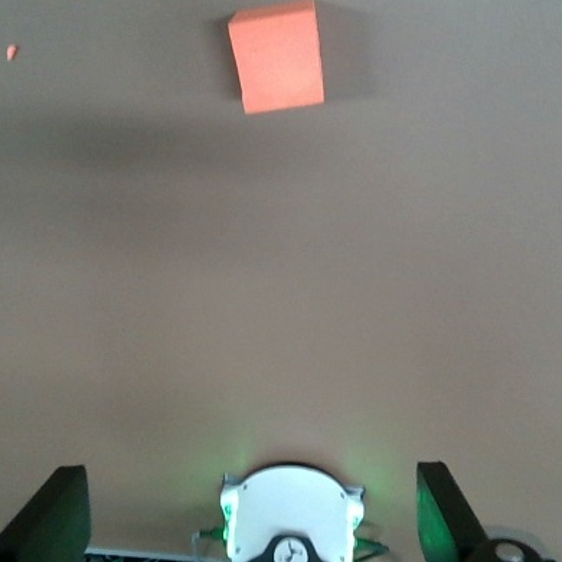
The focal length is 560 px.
Which side of the fingers is the orange block on, and how far over, in cm?
=> right: 0.3 centimeters
Still short of the orange block after the jaws advance 32 centimeters straight ahead?
=> no
